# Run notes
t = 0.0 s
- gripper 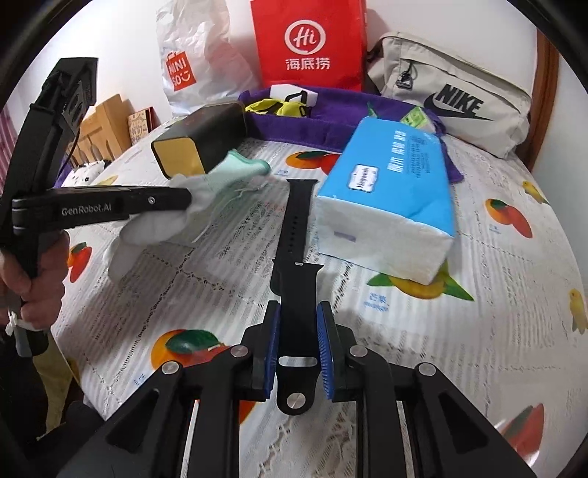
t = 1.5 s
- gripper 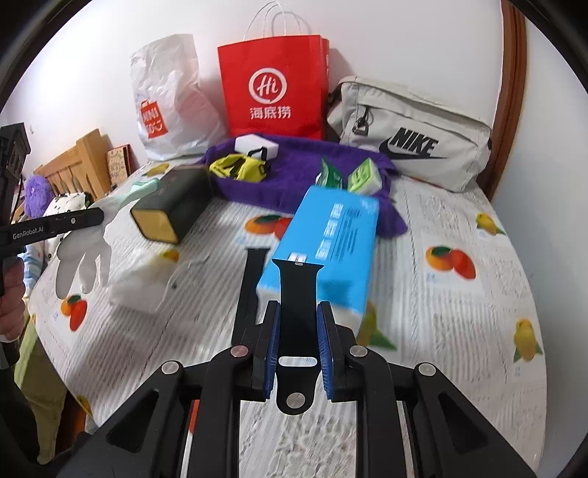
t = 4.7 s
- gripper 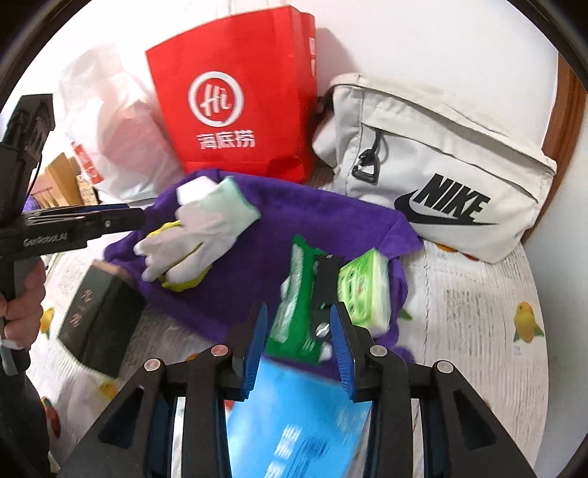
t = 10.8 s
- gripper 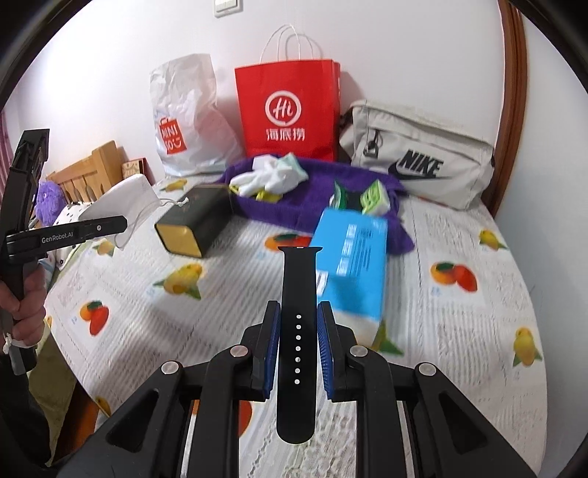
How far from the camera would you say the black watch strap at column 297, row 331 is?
It's 4.5 inches away.
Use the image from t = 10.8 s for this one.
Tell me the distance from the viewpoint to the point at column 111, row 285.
Roughly 10.9 inches from the viewpoint.
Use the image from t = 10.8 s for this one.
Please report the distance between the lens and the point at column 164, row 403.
Roughly 1.8 inches.
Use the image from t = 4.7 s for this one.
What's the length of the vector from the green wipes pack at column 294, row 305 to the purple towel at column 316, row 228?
About 4.8 inches apart.
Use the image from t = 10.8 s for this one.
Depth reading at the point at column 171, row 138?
It's about 17.7 inches away.
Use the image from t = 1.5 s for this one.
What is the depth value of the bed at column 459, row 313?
That's 8.1 inches.
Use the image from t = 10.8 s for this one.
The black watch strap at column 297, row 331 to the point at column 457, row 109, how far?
Estimated: 26.4 inches.
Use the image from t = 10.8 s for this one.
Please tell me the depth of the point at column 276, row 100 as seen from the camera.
Maybe 16.9 inches.
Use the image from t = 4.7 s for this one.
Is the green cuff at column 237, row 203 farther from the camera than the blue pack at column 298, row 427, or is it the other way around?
My answer is the green cuff.
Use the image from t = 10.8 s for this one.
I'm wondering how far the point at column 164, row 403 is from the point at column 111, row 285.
Best guess: 14.0 inches.
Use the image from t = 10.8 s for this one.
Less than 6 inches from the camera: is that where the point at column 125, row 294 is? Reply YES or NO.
NO.
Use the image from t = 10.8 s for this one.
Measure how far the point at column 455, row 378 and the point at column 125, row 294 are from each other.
Estimated: 17.5 inches.
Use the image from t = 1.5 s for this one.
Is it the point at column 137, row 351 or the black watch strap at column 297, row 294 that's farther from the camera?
Looks like the point at column 137, row 351.
